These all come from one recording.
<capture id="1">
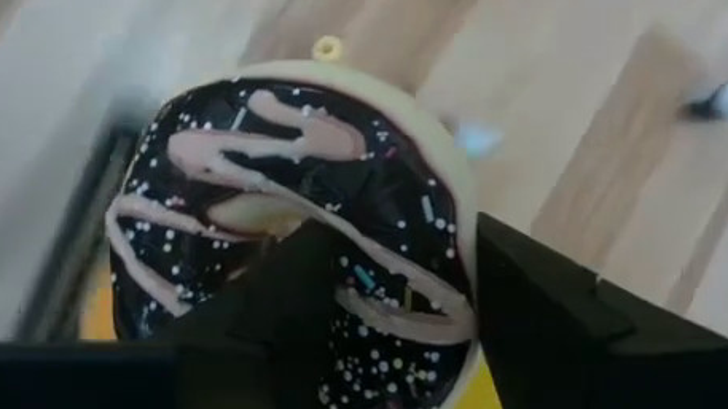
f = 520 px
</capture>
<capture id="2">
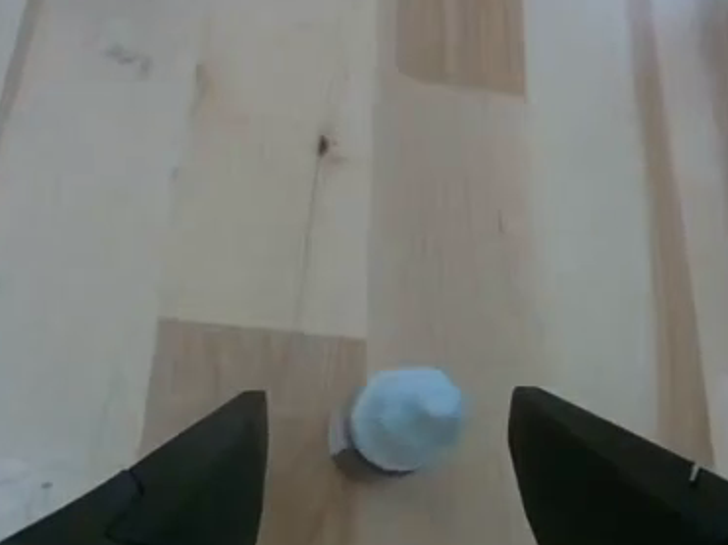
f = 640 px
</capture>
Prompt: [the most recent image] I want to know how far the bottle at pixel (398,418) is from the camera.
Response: I'd say 0.128 m.

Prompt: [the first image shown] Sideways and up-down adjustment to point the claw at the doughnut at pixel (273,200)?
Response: Approximately 0.026 m left and 0.011 m up.

